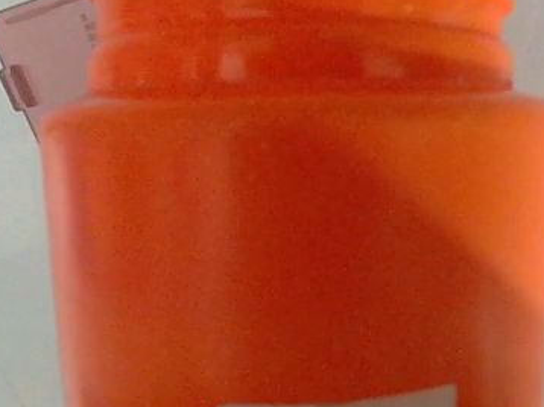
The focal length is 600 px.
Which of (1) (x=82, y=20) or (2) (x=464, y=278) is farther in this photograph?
(1) (x=82, y=20)

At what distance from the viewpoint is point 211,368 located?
0.175ft

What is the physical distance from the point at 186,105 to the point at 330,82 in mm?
14

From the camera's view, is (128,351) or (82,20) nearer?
(128,351)

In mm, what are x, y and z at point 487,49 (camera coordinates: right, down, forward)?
(23, -16, 62)

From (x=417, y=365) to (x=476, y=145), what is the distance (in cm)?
2.1

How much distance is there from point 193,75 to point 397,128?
20 mm

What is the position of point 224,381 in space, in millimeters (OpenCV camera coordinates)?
(-4, 16, 53)

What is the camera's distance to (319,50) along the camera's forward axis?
0.057 m

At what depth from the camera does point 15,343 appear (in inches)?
8.42

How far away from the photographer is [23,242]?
0.630 feet

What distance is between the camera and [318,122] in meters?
0.051

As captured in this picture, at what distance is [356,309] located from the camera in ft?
0.171

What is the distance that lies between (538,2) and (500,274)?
71 millimetres

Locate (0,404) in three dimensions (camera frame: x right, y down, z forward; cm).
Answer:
(-10.6, 7.8, 23.3)

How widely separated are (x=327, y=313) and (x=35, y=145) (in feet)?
0.472

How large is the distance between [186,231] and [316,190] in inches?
0.47

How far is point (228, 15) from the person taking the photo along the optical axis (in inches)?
2.24

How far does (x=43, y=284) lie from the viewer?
0.195 m

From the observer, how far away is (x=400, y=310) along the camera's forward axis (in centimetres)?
5.3
